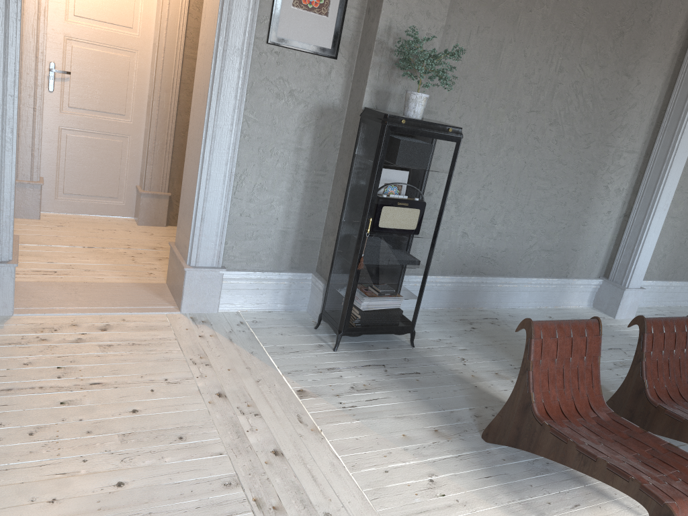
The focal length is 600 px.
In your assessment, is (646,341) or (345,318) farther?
(345,318)

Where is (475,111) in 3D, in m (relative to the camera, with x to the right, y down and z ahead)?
(0.77, -1.06, 4.32)

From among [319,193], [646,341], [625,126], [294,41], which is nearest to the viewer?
[646,341]

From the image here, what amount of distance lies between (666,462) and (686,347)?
3.64 ft

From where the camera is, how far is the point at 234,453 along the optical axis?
8.39 ft

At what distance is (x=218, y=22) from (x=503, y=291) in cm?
312

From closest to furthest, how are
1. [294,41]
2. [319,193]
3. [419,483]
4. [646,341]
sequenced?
[419,483] → [646,341] → [294,41] → [319,193]

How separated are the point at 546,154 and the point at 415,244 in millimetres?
1748

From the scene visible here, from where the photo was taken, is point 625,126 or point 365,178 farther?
point 625,126

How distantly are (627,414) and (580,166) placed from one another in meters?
2.39

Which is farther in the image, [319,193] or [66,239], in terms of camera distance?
[66,239]

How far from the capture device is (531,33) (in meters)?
4.31

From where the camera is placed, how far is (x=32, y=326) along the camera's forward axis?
10.5 feet

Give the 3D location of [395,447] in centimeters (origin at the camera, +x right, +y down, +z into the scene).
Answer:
(12, 91, 285)

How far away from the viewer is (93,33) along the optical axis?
4.74m

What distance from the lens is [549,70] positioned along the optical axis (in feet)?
14.8

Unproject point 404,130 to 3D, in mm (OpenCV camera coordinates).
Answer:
(199, -725, 3372)

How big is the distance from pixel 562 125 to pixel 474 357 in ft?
6.75

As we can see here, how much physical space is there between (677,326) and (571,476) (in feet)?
3.71

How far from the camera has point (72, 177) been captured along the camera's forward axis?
5.03 m

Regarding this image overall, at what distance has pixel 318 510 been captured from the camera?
2339 millimetres

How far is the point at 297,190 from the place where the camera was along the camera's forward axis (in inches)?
153

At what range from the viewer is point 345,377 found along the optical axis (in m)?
3.40
